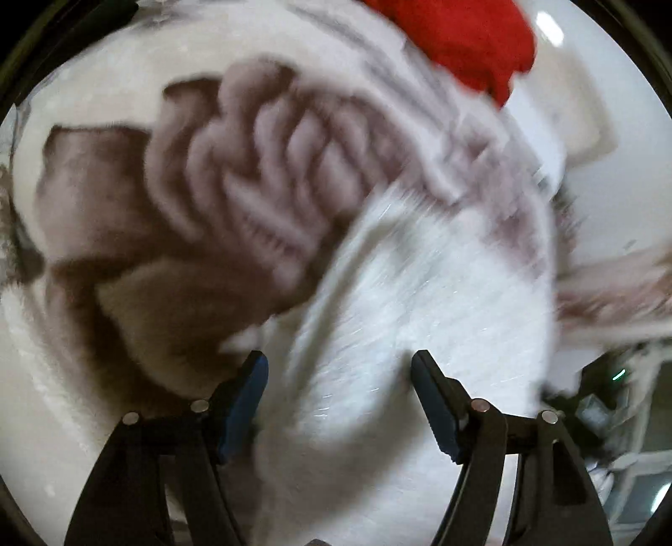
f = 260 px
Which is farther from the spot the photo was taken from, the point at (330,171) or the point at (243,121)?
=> Between the point at (330,171) and the point at (243,121), the one lying at greater depth is the point at (330,171).
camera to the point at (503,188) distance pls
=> The camera sees the point at (503,188) at a depth of 45.8 cm.
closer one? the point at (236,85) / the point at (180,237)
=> Of the point at (180,237) and the point at (236,85), the one nearer the lens is the point at (180,237).
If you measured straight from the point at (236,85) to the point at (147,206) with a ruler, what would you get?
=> Between the point at (236,85) and the point at (147,206), the distance is 14.3 cm.
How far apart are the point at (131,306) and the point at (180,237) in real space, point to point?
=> The estimated distance from the point at (180,237) to the point at (131,306) is 5.8 cm.
